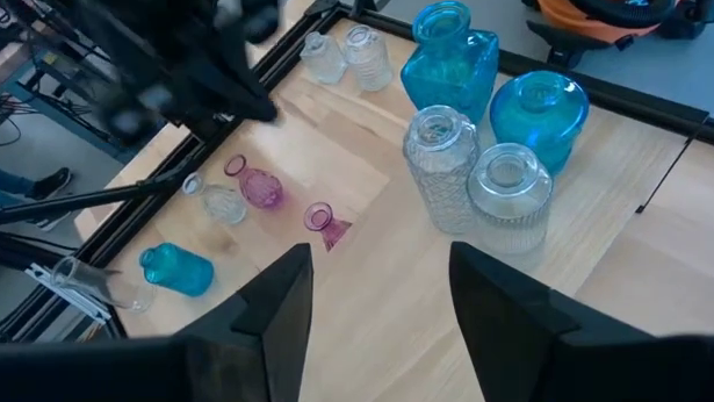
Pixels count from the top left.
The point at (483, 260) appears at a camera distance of 0.089 metres.
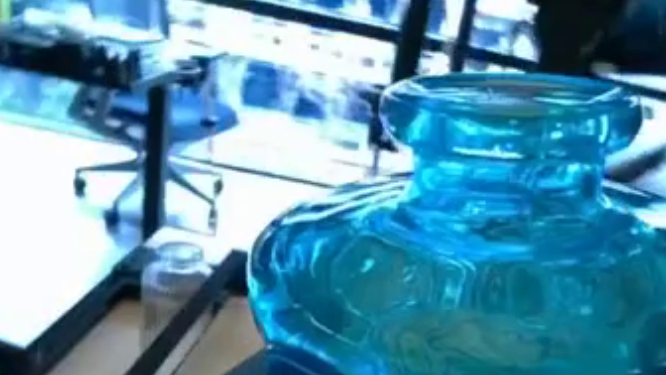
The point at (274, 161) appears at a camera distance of 3.469 metres.
